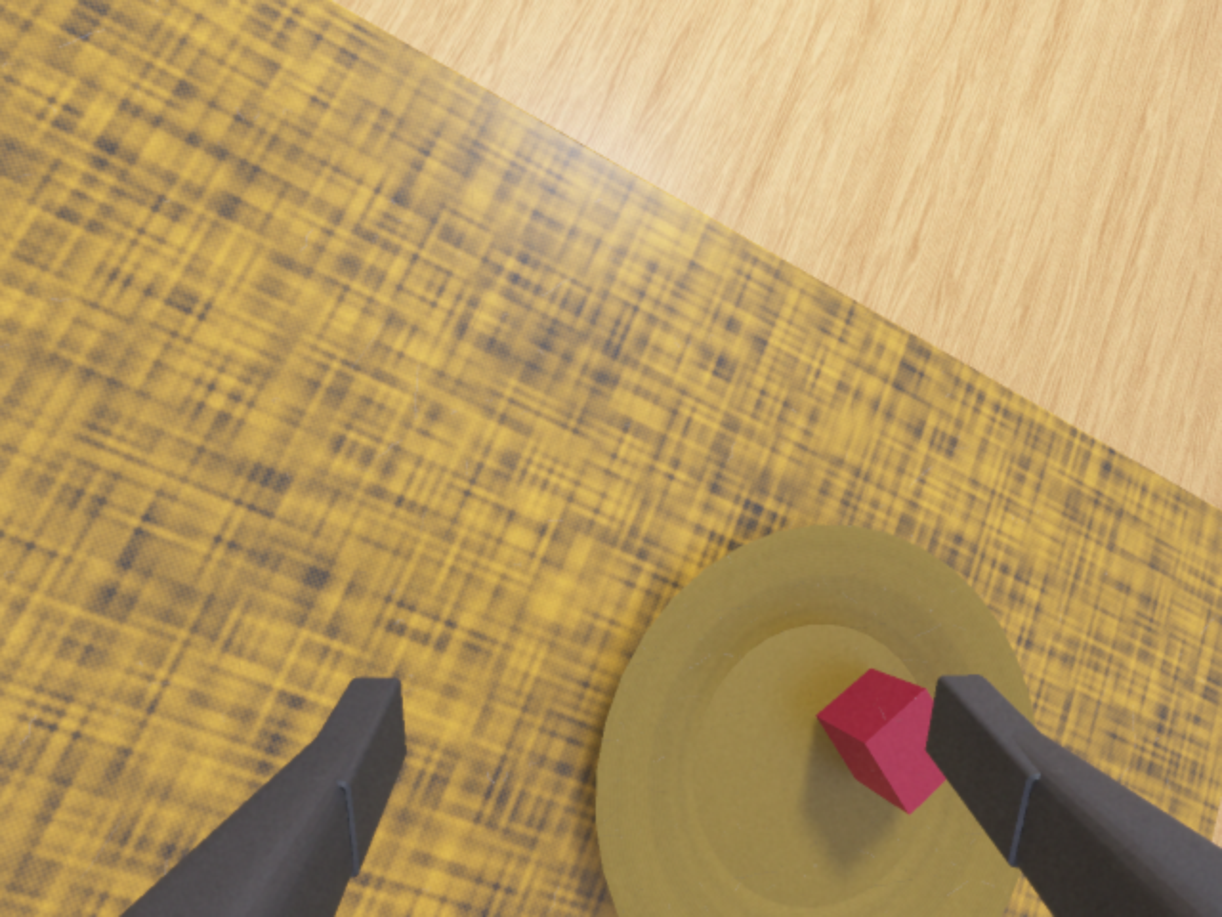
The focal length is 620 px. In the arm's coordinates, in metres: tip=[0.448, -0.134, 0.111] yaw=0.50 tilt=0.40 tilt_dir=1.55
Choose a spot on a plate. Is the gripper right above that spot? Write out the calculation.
Plate: at (757, 753)
Going straight down, the gripper lands at: (555, 606)
Gap right in the picture ≈ 0.088 m
Gap up in the picture ≈ -0.065 m
Picture right, in the arm's axes = (cos(yaw), sin(yaw)) = (cos(0.50), sin(0.50)) = (0.878, 0.479)
Picture up, in the arm's axes = (-sin(yaw), cos(yaw)) = (-0.479, 0.878)
Move = gap right × picture right + gap up × picture up = 0.088 × (0.878, 0.479) + (-0.065) × (-0.479, 0.878) = (0.108, -0.015) m
Goal = tip + move = (0.448, -0.134) + (0.108, -0.015) = (0.556, -0.149) m
Length of the move = √(0.108² + (-0.015)²) = 0.109 m
Lined up (within 0.02 m)? 0.109 ≥ 0.02, so no
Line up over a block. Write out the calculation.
Block: at (884, 738)
Going straight down, the gripper lands at: (555, 606)
Gap right in the picture ≈ 0.125 m
Gap up in the picture ≈ -0.050 m
Picture right, in the arm's axes = (cos(yaw), sin(yaw)) = (cos(0.50), sin(0.50)) = (0.878, 0.479)
Picture up, in the arm's axes = (-sin(yaw), cos(yaw)) = (-0.479, 0.878)
Move = gap right × picture right + gap up × picture up = 0.125 × (0.878, 0.479) + (-0.050) × (-0.479, 0.878) = (0.134, 0.016) m
Goal = tip + move = (0.448, -0.134) + (0.134, 0.016) = (0.582, -0.118) m
Length of the move = √(0.134² + 0.016²) = 0.135 m
Lined up to begin with (within 0.02 m)? 0.135 ≥ 0.02, so no
